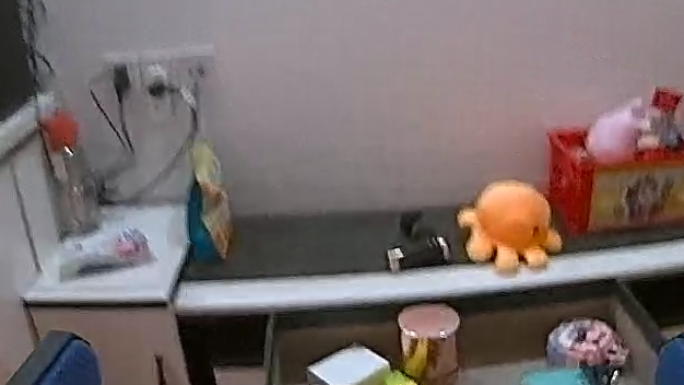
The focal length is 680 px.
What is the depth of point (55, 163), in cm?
129.9
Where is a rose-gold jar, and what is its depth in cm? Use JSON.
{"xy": [429, 333], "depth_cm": 46.7}
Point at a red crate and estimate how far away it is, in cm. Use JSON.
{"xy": [629, 177], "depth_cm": 131.5}
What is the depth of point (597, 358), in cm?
46.9
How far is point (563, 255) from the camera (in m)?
1.271
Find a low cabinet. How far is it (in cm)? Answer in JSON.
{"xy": [466, 265], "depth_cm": 125.4}
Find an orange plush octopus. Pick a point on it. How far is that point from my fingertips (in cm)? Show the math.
Where the fingertips would meet: at (370, 318), depth ≈ 13.1 cm
Orange plush octopus: at (506, 221), depth ≈ 124.0 cm
Forward = object depth − fingertip depth = 124.0 − 13.1 = 110.9 cm
Right of the fingertips ≈ 25.2 cm
Down from the fingertips ≈ 11.4 cm
Distance = √(forward² + right² + down²) = √(110.9² + 25.2² + 11.4²) = 114.3 cm
